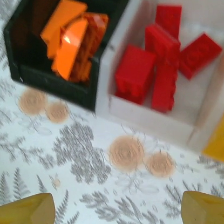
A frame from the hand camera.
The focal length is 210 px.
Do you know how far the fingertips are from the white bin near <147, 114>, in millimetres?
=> 135
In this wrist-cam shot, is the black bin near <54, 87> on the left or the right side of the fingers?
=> left
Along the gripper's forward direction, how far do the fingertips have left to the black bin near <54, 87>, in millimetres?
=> 174
